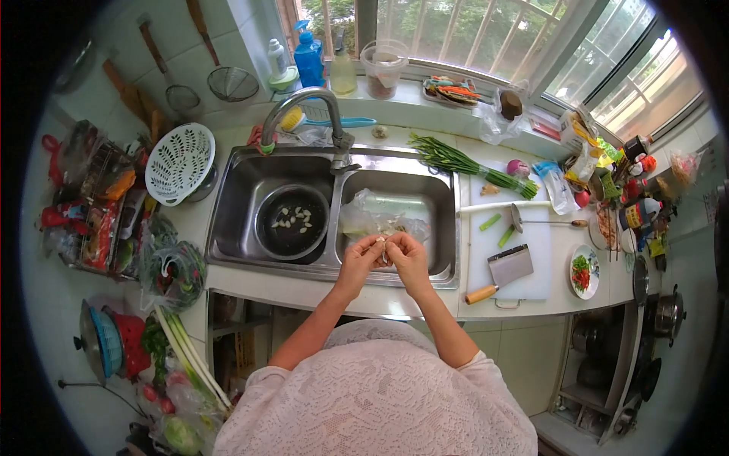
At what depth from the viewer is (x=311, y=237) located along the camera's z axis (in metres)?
0.81

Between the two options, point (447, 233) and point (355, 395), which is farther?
point (447, 233)

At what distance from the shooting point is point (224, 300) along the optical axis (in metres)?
0.80

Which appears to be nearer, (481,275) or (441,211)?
(481,275)

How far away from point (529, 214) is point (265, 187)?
966 millimetres

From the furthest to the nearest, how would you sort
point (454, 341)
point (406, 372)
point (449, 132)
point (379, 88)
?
1. point (449, 132)
2. point (379, 88)
3. point (454, 341)
4. point (406, 372)

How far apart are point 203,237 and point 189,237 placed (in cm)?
5.6

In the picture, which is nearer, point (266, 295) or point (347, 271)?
point (347, 271)

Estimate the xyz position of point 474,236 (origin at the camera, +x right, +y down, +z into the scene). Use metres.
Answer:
(0.282, -0.010, 0.635)

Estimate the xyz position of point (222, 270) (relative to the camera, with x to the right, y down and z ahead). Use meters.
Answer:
(-0.469, 0.092, 0.591)

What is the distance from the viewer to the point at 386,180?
765 millimetres

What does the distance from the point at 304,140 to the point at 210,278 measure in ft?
1.65

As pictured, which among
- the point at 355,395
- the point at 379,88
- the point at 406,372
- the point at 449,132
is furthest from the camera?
the point at 449,132

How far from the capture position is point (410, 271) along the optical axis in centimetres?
39.5

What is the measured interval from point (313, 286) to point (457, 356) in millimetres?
408

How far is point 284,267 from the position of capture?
61.7 cm

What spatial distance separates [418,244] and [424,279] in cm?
6.2

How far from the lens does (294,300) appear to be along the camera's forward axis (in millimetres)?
602

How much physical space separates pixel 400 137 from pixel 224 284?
728 mm

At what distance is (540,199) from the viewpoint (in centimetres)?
65.0

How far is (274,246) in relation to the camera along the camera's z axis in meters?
0.78

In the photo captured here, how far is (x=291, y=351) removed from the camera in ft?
1.14

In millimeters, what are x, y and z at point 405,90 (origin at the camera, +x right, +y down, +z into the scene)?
(88, -463, 613)
